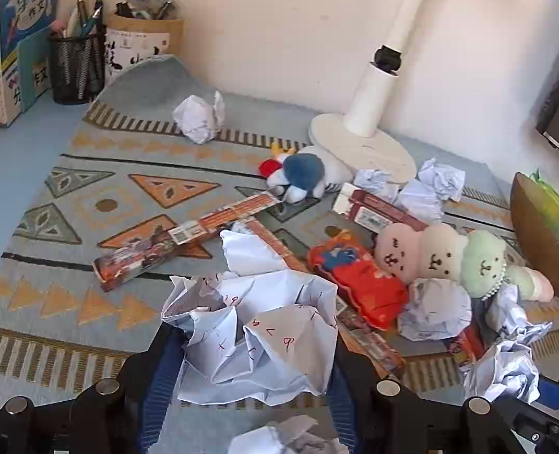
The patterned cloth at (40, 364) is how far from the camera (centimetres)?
Looks like 13.6 centimetres.

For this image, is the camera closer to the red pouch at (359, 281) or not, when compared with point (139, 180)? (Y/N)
Y

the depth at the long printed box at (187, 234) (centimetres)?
Estimated at 21.7 centimetres.

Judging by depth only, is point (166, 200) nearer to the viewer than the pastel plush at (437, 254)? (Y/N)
N

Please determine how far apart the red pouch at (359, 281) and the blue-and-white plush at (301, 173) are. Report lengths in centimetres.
approx 11.0 centimetres

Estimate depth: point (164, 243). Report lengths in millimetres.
The camera is 205 millimetres from point (164, 243).

